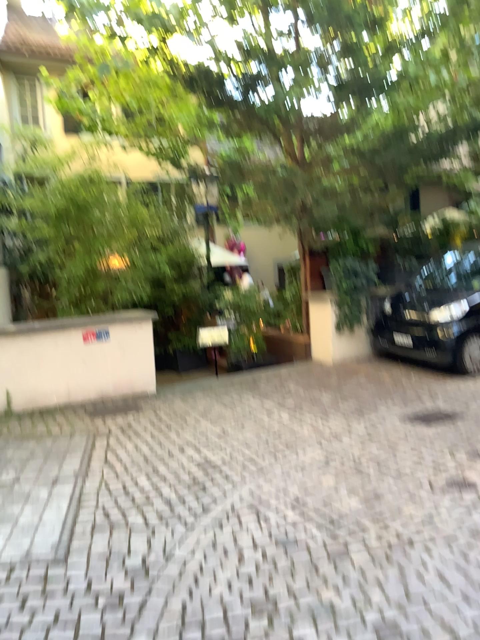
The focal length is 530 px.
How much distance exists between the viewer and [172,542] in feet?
9.25

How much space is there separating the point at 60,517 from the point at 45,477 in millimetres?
654

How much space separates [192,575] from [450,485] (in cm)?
179

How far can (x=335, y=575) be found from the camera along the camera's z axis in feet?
7.99

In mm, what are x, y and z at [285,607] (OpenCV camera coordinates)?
(189, 1207, 2189)

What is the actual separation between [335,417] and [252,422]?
2.38ft

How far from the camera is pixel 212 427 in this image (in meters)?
4.58

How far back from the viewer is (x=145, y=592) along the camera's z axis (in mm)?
2369

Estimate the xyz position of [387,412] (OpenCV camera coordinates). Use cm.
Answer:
(131, 88, 472)

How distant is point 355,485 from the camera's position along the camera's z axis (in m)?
3.39

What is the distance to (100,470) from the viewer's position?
3744 millimetres

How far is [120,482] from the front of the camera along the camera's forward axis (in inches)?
140

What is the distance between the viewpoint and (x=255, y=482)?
11.5 ft

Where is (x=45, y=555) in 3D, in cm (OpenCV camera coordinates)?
(-98, 122, 269)

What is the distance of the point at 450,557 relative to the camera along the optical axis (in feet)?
8.52
